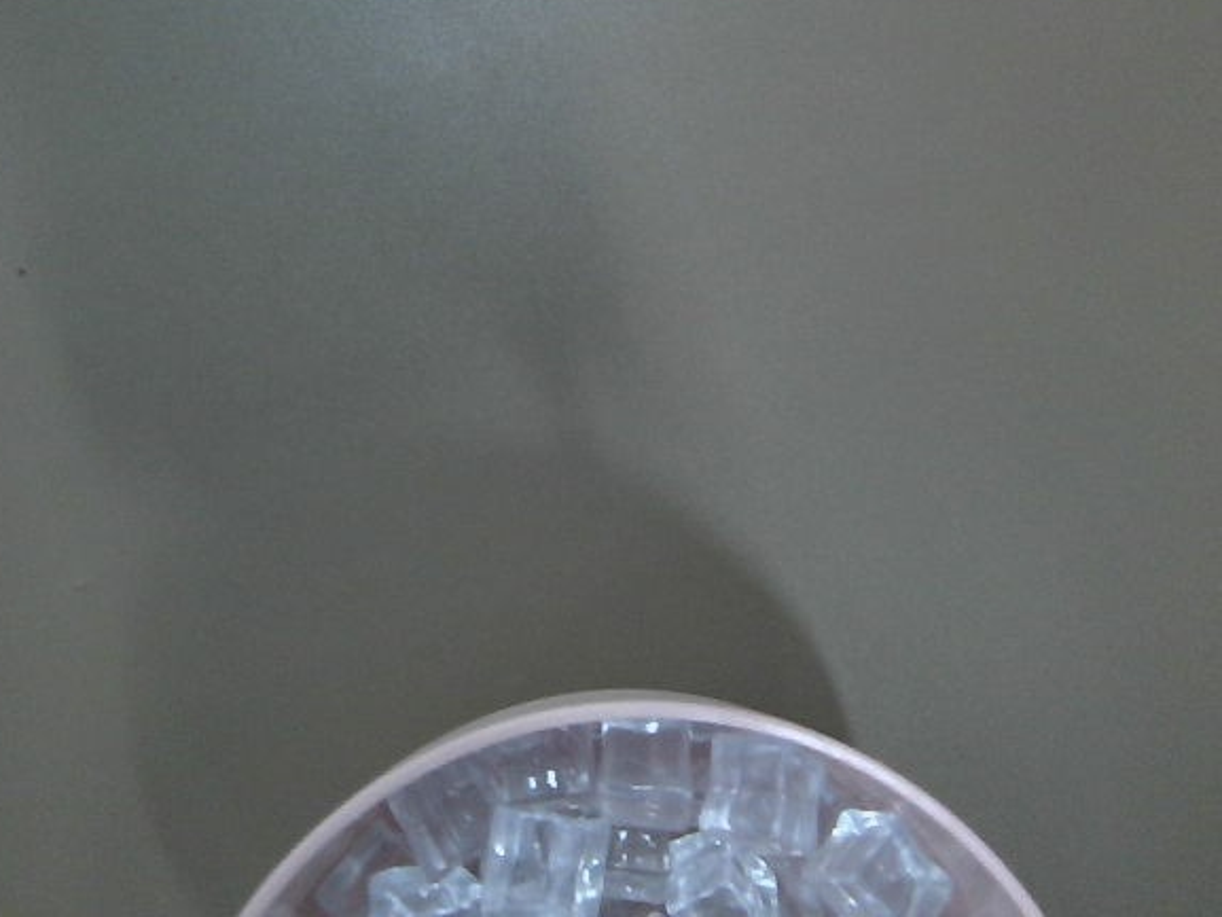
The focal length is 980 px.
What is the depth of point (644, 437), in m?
0.299
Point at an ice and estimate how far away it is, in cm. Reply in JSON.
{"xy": [871, 873], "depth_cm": 22.7}
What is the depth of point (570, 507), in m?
0.298
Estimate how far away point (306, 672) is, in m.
0.295
